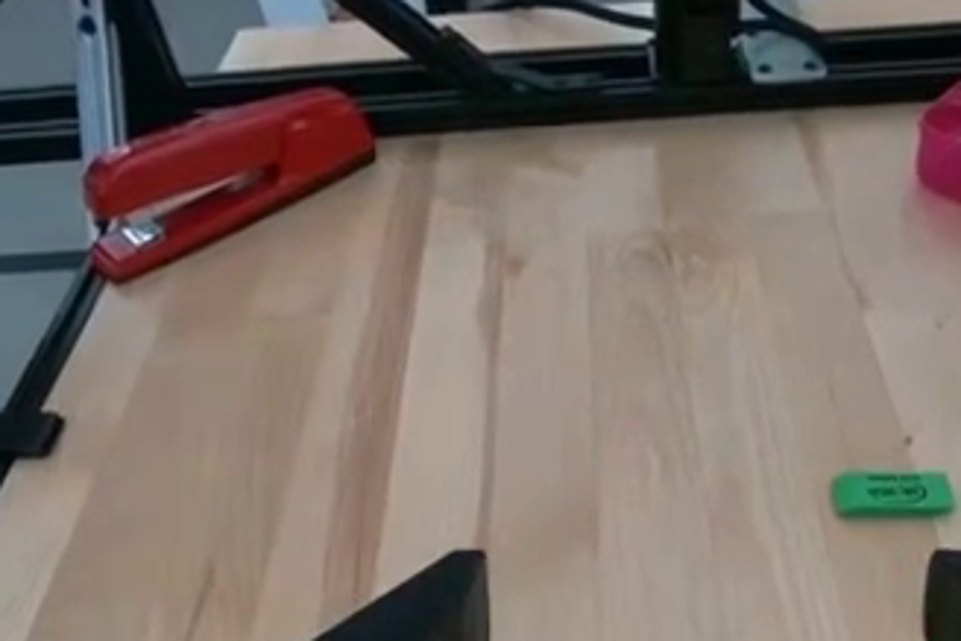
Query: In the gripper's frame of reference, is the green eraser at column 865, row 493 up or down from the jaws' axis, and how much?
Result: down 11.4 cm
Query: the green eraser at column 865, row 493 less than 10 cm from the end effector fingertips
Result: no
